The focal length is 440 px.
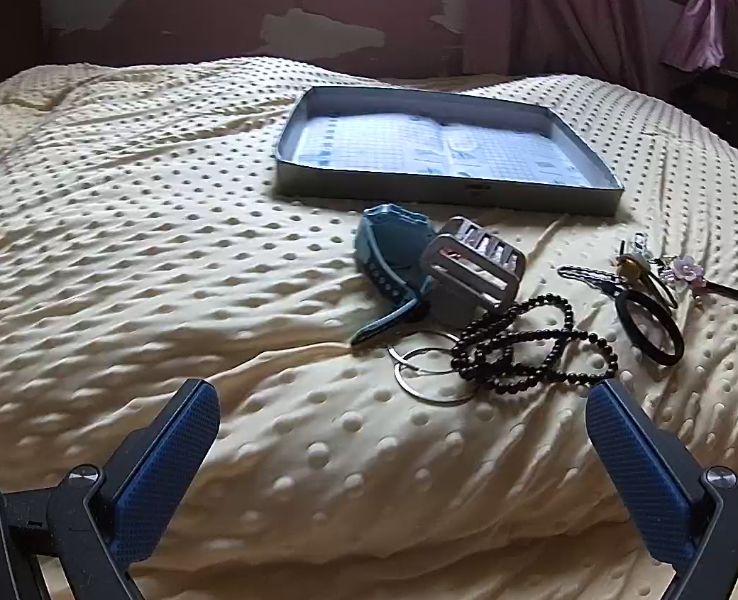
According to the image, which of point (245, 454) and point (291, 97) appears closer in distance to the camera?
point (245, 454)

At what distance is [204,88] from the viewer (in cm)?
61.4

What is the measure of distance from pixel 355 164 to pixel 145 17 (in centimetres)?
120.9

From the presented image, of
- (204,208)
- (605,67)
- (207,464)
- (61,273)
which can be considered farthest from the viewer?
(605,67)

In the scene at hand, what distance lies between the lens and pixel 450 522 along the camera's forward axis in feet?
0.588

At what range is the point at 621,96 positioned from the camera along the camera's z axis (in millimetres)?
660

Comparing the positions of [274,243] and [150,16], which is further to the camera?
[150,16]

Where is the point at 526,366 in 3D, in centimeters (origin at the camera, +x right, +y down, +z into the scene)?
(8.1, 3.6, 21.4)

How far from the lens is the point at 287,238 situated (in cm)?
30.3

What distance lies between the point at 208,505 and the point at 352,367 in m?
0.099

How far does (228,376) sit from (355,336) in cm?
7.2

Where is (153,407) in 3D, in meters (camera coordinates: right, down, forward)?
(-0.102, 0.053, 0.185)

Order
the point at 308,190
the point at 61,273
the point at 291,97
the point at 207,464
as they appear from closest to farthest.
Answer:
the point at 207,464 → the point at 61,273 → the point at 308,190 → the point at 291,97

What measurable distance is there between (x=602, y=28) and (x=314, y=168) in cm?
115.6

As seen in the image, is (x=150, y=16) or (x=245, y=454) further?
(x=150, y=16)

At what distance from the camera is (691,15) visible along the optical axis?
0.934 meters

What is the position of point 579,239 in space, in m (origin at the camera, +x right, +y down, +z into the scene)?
(0.177, -0.048, 0.334)

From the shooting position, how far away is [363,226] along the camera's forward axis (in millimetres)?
283

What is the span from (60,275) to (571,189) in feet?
1.384

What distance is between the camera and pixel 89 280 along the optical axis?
0.232m

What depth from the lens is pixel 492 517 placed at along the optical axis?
17.9 cm

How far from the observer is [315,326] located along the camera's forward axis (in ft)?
0.781

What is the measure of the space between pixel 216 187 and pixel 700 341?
41.4cm
